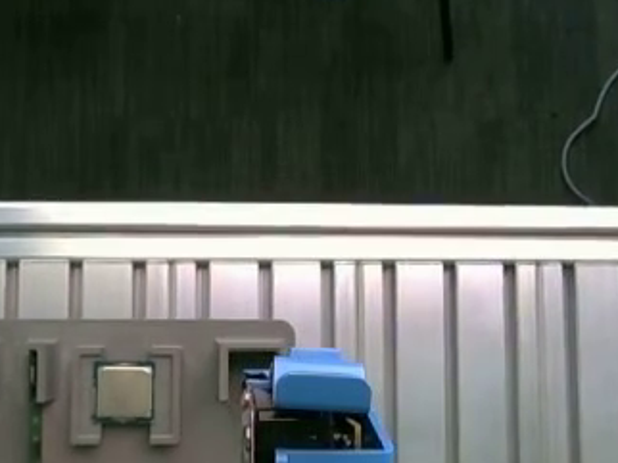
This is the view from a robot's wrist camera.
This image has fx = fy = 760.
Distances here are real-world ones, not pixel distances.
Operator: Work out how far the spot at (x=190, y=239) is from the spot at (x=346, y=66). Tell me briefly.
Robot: It's about 0.94m.
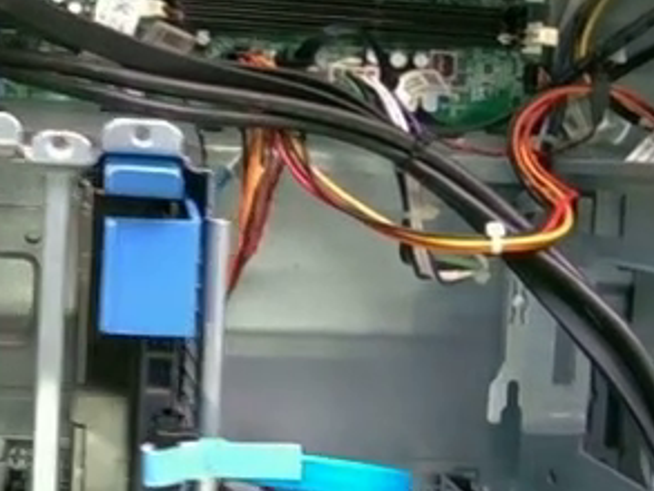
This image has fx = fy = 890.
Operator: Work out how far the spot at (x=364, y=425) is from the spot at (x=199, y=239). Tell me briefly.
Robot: It's about 0.20m.
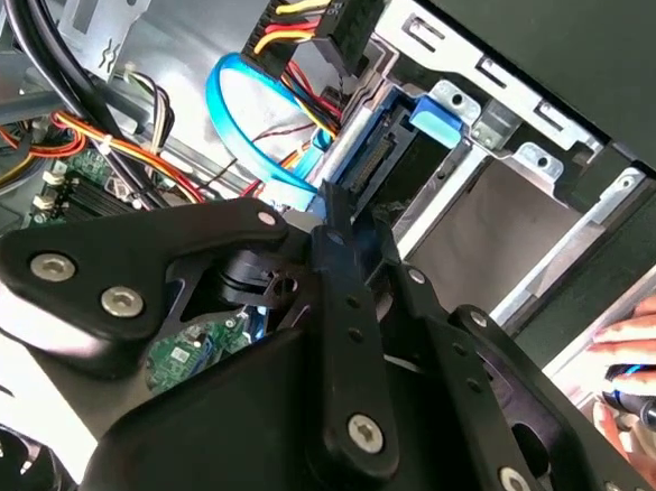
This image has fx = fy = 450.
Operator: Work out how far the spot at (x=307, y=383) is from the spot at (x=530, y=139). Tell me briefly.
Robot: It's about 0.12m.
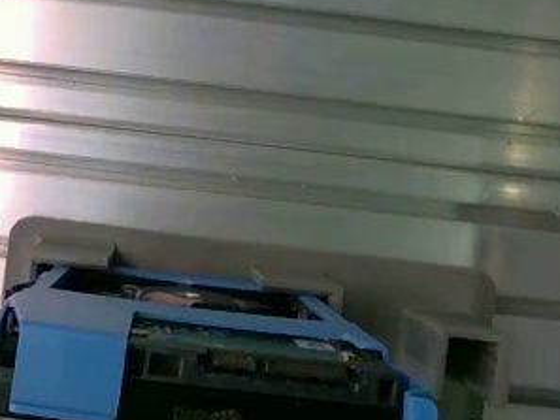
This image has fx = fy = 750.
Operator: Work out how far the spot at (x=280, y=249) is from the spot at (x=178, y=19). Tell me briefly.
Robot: It's about 0.11m.
